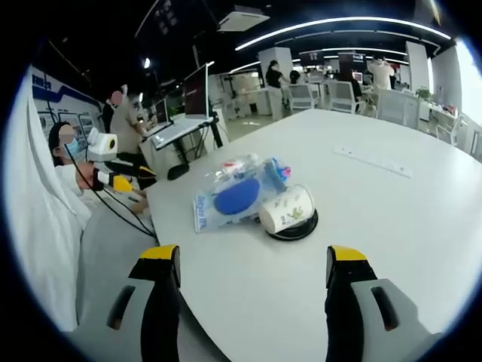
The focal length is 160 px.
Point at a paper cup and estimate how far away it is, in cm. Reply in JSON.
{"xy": [291, 207], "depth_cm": 24.5}
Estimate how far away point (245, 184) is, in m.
0.359
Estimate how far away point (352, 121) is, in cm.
72.2
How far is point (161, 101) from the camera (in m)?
1.260
